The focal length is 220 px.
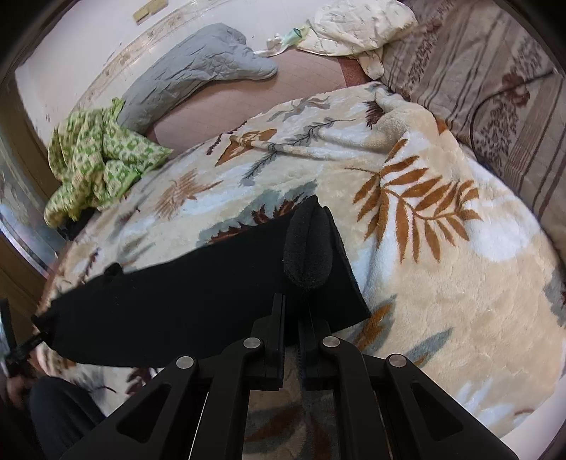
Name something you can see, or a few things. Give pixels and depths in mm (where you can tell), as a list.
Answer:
- green quilt (98, 159)
- black pants (197, 283): 180 mm
- plush leaf-print blanket (442, 283): 115 mm

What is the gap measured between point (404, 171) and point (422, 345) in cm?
14.9

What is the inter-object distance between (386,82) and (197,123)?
21.80 inches

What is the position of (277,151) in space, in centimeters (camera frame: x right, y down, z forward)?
(-1.8, -14.8, 32.6)

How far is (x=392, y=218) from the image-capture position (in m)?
0.146

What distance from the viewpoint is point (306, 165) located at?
0.866 ft

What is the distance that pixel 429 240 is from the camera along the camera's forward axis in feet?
0.450

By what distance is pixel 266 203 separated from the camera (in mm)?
243

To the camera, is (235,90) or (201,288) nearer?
(201,288)

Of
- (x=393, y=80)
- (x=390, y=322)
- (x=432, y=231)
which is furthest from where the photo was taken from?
(x=393, y=80)

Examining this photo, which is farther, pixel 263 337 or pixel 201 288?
pixel 201 288

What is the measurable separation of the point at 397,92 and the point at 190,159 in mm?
524

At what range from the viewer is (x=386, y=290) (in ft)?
0.407

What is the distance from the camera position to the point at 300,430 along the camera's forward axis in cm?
9.6

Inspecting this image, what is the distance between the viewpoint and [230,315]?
148 millimetres

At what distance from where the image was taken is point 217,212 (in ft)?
0.879

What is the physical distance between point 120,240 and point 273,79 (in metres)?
0.553

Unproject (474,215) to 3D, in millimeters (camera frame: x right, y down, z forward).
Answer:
(145, -22, 121)
